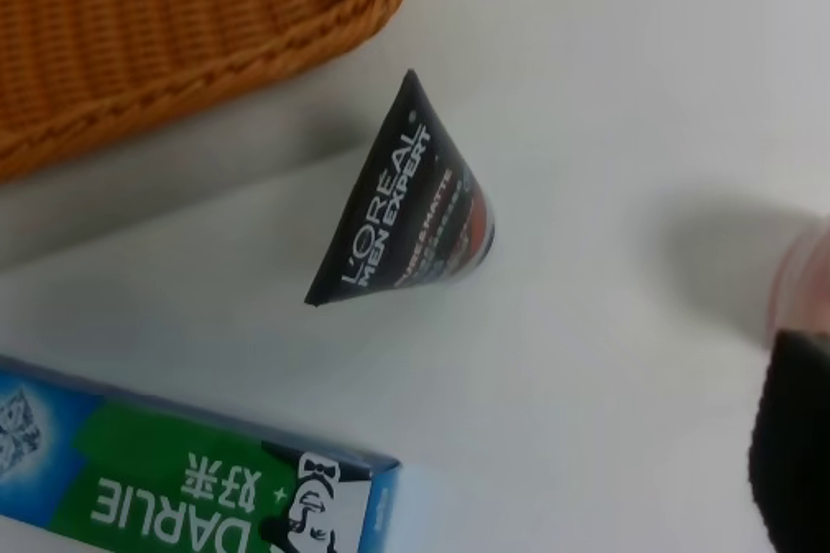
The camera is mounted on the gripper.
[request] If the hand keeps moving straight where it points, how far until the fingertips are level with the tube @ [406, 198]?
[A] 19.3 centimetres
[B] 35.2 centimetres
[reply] A
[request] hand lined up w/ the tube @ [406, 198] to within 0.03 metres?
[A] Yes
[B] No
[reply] B
